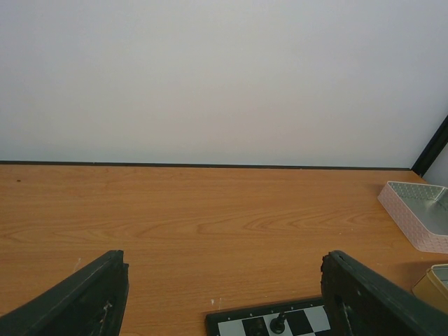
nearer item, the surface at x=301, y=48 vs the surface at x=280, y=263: The surface at x=280, y=263
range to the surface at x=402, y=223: 592 millimetres
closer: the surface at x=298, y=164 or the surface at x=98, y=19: The surface at x=98, y=19
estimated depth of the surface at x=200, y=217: 534 millimetres
